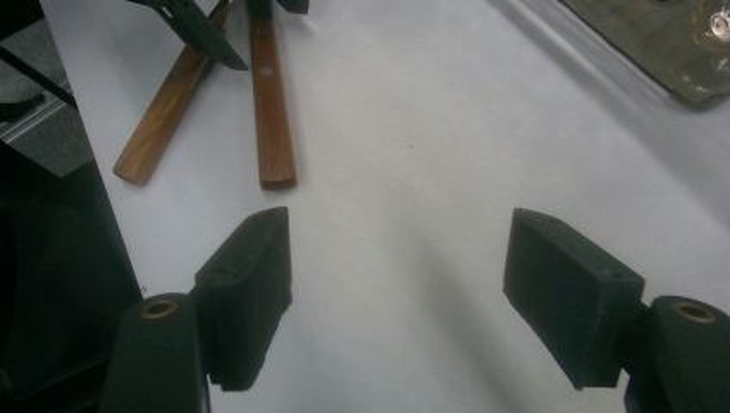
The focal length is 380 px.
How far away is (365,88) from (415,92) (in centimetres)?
2.5

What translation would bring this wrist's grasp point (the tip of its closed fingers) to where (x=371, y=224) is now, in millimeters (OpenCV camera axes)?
(-6, 1, 52)

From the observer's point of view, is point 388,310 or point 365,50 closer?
point 388,310

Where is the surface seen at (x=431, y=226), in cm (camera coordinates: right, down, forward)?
(2.8, 0.9, 15.9)

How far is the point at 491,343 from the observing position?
141 millimetres

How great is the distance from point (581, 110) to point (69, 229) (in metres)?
0.306

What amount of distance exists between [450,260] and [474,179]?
37 mm

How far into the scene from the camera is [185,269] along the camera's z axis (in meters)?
0.173

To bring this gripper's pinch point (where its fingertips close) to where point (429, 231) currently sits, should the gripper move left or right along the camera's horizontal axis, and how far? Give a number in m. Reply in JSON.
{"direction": "right", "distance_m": 0.019}

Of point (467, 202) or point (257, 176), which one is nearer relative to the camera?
point (467, 202)

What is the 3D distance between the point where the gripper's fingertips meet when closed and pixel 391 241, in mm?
49

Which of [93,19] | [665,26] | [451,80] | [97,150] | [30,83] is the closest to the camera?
[665,26]

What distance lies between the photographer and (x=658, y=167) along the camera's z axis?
150mm

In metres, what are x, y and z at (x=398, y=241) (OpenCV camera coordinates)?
(0.015, 0.015, 0.160)

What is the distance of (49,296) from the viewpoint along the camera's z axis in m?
0.214

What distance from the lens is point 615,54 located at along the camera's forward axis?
168 millimetres

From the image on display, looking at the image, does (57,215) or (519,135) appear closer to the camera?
(519,135)

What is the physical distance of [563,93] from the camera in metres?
0.167

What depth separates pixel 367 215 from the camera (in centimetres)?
16.6

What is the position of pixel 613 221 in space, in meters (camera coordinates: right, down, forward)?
(0.098, 0.006, 0.147)

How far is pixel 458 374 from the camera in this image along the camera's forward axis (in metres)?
0.140

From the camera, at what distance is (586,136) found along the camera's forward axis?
0.159m

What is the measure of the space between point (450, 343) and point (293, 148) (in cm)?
11.2

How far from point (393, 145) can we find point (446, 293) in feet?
0.231

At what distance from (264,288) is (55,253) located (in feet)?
0.763

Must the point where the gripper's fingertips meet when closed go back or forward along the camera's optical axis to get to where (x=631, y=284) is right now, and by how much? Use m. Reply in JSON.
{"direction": "back", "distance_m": 0.048}

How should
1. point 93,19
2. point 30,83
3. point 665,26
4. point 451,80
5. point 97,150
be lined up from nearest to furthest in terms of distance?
point 665,26 → point 451,80 → point 97,150 → point 93,19 → point 30,83
